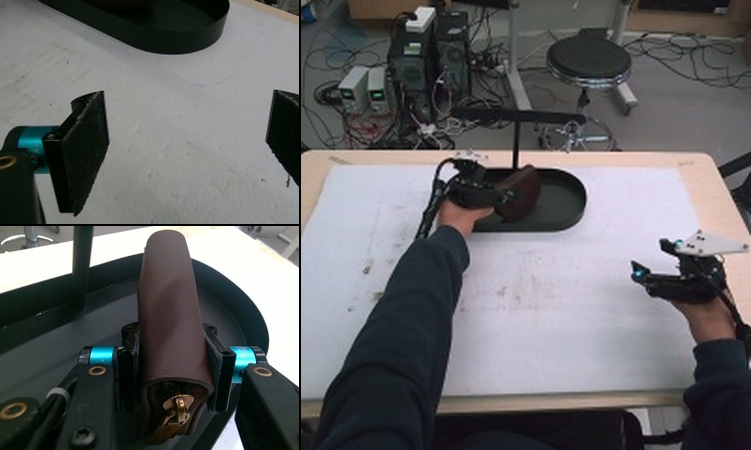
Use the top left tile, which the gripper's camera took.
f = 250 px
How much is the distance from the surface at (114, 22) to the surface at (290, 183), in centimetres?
23.4
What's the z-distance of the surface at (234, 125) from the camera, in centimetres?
21.3
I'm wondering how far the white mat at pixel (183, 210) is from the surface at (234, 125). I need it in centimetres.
9.0
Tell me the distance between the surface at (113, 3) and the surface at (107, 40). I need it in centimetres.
6.4
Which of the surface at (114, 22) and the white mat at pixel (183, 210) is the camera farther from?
surface at (114, 22)
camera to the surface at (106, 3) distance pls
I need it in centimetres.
32.3
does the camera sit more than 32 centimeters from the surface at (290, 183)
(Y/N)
N
